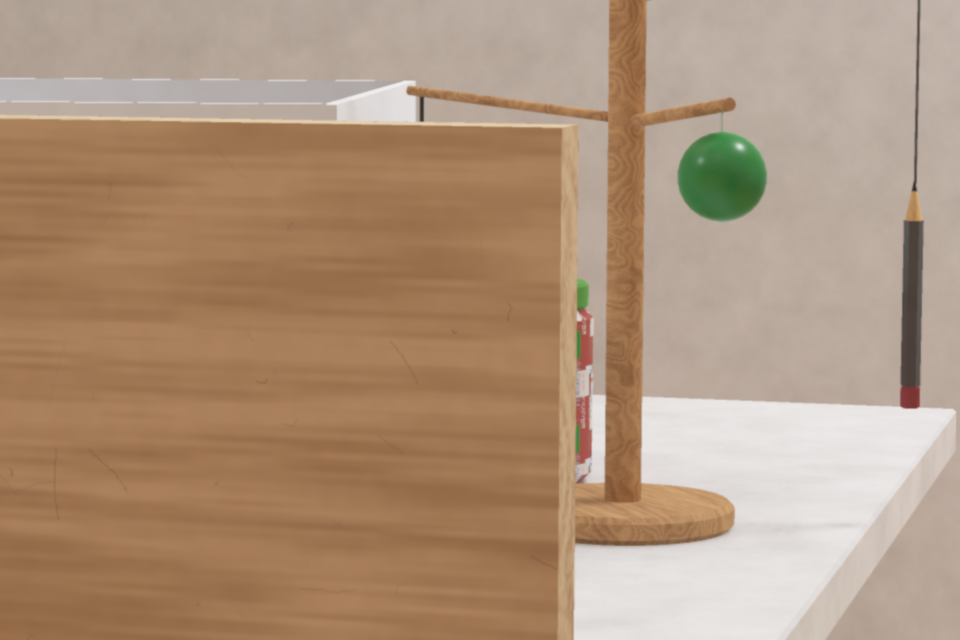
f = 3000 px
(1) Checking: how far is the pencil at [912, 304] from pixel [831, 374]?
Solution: 238 centimeters
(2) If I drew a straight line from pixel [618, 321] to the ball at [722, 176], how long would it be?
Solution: 14 centimeters
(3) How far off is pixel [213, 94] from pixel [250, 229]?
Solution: 95 centimeters
